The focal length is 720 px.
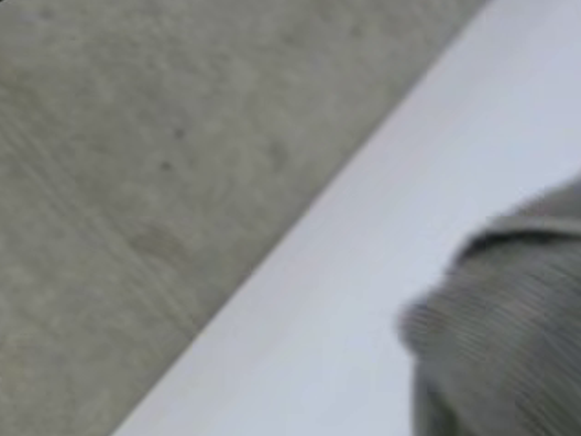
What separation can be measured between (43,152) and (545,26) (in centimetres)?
56.2

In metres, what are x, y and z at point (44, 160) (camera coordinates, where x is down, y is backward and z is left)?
(-0.057, -0.686, 0.243)

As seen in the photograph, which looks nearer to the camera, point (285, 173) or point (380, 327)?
point (380, 327)

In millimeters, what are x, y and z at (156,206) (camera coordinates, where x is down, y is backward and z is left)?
(-13, -745, 141)

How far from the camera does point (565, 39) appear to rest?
0.786 metres

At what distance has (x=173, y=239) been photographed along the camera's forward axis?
0.752 m

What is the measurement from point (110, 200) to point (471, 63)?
1.519 feet

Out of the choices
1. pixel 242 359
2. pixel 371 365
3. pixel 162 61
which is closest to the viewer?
pixel 371 365

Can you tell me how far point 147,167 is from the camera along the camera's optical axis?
743 mm

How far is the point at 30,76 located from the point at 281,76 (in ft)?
0.961

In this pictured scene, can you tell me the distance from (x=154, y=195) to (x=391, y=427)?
0.380 meters

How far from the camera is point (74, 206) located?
27.48 inches

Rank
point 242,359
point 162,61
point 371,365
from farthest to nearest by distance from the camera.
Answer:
point 162,61 > point 242,359 > point 371,365

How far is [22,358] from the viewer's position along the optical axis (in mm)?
660

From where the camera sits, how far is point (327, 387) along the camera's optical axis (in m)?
0.532

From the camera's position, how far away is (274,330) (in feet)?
2.117

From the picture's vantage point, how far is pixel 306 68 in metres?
0.861

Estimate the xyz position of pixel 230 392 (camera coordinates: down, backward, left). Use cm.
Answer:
(14.6, -60.6, 5.2)

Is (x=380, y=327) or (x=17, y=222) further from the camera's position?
(x=17, y=222)

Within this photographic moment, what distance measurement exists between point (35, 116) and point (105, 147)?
0.077 metres

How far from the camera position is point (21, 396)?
2.153 feet

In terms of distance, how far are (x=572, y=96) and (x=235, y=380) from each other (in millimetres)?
410

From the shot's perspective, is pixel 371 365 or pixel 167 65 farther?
pixel 167 65
